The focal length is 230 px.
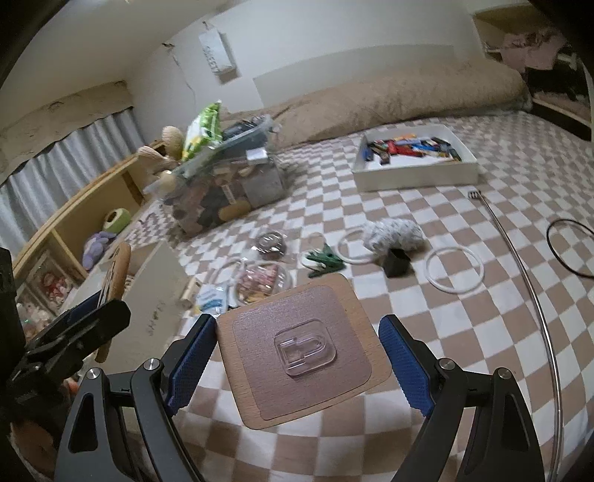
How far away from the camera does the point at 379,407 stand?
156mm

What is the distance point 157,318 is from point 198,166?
1.203ft

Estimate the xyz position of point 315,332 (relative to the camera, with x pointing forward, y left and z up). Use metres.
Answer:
(0.102, -0.008, -0.036)

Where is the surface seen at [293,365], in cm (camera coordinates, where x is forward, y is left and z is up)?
(9.4, 0.2, -5.0)

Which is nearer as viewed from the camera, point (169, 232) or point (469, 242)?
point (469, 242)

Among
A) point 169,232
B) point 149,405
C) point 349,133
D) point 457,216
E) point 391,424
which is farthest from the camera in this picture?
point 349,133

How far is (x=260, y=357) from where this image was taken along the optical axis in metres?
0.10

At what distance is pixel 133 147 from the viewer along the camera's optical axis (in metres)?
1.09

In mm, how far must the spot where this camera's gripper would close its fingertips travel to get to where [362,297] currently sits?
149

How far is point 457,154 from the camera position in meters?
0.43

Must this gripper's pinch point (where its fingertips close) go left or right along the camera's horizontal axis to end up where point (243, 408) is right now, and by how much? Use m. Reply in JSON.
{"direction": "left", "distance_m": 0.026}

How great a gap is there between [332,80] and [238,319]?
1273 mm

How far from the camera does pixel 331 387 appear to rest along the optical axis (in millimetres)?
87

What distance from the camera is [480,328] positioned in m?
0.17

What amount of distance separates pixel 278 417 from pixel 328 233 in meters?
0.33

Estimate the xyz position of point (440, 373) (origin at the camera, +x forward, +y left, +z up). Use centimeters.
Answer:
(6.2, -5.0, -4.2)

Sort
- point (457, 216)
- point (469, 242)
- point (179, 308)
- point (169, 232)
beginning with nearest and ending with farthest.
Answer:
point (469, 242) < point (457, 216) < point (179, 308) < point (169, 232)

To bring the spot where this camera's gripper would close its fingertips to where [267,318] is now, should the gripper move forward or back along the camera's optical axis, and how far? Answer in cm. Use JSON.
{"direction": "back", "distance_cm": 2.0}

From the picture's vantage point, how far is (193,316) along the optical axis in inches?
13.12

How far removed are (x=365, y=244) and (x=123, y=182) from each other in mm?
1369

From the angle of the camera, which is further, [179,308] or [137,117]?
[137,117]

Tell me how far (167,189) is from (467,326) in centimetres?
65.7

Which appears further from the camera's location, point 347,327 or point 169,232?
point 169,232

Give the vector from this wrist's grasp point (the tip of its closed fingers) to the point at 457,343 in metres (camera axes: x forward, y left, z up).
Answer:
(0.040, -0.151, -0.048)

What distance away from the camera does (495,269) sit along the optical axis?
204mm

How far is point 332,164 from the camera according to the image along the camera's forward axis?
62.2 centimetres

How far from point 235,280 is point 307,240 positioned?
0.14 metres
